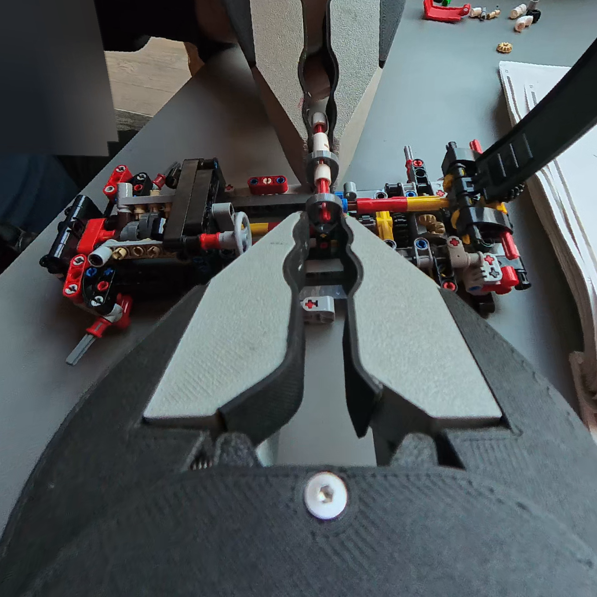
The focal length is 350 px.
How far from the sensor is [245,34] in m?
0.152

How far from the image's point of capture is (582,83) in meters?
0.098

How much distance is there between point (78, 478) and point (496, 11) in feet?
1.471

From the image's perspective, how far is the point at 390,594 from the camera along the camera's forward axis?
0.046m

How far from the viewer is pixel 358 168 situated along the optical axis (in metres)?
0.230

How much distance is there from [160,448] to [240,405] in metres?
0.014

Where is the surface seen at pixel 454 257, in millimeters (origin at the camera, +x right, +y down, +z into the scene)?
(73, -20, 157)

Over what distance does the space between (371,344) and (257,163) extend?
19.9 cm

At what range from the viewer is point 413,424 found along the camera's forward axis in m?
0.067

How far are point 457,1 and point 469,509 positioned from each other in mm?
458

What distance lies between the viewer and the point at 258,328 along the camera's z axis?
0.278ft

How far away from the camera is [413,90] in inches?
10.36

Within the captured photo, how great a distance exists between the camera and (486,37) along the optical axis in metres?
0.288

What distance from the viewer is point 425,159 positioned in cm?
22.8

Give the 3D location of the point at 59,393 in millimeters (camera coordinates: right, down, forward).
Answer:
(-111, 42, 184)

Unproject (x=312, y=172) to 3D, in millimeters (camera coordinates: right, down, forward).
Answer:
(7, -57, 150)
